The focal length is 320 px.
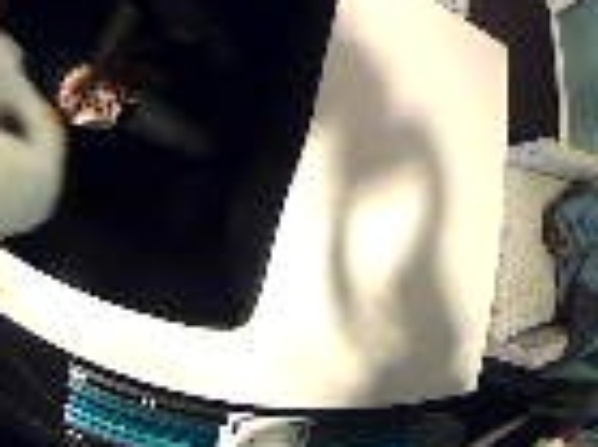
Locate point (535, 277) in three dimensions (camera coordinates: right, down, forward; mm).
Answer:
(848, 299, 1127)

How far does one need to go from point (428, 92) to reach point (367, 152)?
7.34 inches

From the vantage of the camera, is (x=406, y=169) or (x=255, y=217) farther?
(x=406, y=169)

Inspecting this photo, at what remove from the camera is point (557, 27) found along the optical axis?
5.931ft

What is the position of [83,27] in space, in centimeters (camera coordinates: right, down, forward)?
(-29.3, -20.5, 33.6)

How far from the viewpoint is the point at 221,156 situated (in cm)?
44.3

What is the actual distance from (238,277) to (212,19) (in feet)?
1.014

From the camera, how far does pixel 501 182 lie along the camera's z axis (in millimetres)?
628

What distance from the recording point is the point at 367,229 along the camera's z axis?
0.532 metres

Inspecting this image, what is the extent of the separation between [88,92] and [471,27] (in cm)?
76.4

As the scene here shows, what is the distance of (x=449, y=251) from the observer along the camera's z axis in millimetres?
590

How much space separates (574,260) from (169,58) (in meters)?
1.546

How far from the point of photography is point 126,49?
0.387m

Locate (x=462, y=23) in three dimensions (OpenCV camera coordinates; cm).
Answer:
(37.7, -42.5, 58.0)

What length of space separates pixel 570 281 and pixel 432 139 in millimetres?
1106

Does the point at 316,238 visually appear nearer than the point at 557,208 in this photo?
Yes

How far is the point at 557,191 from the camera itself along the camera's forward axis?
116.7 centimetres

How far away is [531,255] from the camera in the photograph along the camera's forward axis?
1.113 meters

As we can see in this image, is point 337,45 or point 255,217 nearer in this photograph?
point 255,217

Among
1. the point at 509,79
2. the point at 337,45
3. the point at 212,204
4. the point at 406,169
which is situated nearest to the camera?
the point at 212,204

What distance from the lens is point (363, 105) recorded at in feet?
1.685

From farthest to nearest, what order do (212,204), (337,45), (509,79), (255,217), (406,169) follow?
1. (509,79)
2. (406,169)
3. (337,45)
4. (212,204)
5. (255,217)

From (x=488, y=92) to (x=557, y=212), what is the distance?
0.768m
